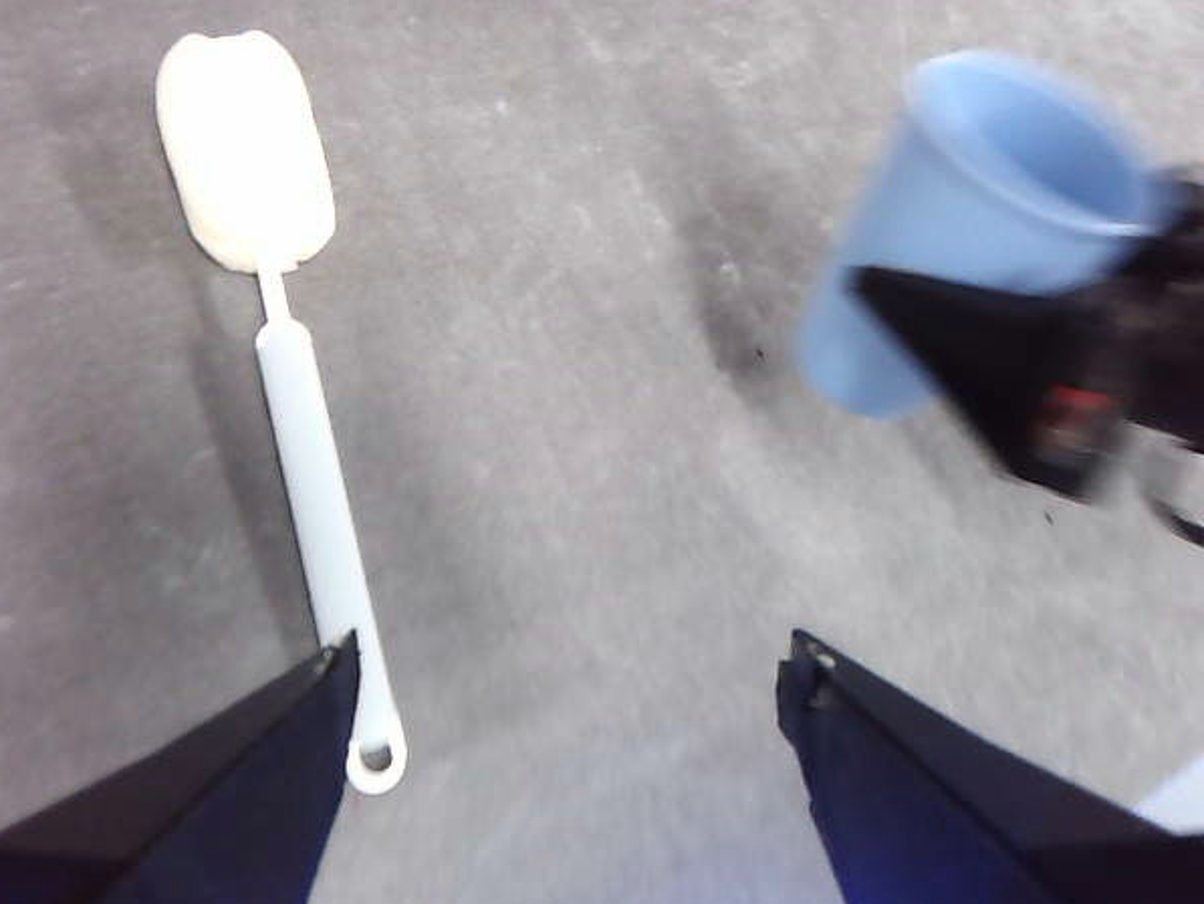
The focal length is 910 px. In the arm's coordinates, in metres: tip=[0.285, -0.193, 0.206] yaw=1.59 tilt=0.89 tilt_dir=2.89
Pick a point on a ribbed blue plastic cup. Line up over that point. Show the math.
Ribbed blue plastic cup: at (950, 196)
Spot straight below the gripper: (388, 834)
Gap right in the image ≈ 0.132 m
Gap up in the image ≈ 0.167 m
Image right, in the arm's axes = (cos(yaw), sin(yaw)) = (cos(1.59), sin(1.59)) = (-0.019, 1.000)
Image up, in the arm's axes = (-sin(yaw), cos(yaw)) = (-1.000, -0.019)
Move = gap right · image right + gap up · image up = 0.132 · (-0.019, 1.000) + 0.167 · (-1.000, -0.019) = (-0.170, 0.129) m
New position = tip + move = (0.285, -0.193) + (-0.170, 0.129) = (0.115, -0.064) m
Length of the move = √((-0.170)² + 0.129²) = 0.213 m
Lined up before the move (within 0.02 m)? 0.213 ≥ 0.02, so no
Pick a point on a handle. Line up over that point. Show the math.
Handle: at (287, 358)
Spot straight below the gripper: (388, 834)
Gap right in the image ≈ -0.054 m
Gap up in the image ≈ 0.156 m
Image right, in the arm's axes = (cos(yaw), sin(yaw)) = (cos(1.59), sin(1.59)) = (-0.019, 1.000)
Image up, in the arm's axes = (-sin(yaw), cos(yaw)) = (-1.000, -0.019)
Move = gap right · image right + gap up · image up = -0.054 · (-0.019, 1.000) + 0.156 · (-1.000, -0.019) = (-0.155, -0.057) m
New position = tip + move = (0.285, -0.193) + (-0.155, -0.057) = (0.130, -0.250) m
Length of the move = √((-0.155)² + (-0.057)²) = 0.165 m
Lined up before the move (within 0.02 m)? 0.165 ≥ 0.02, so no
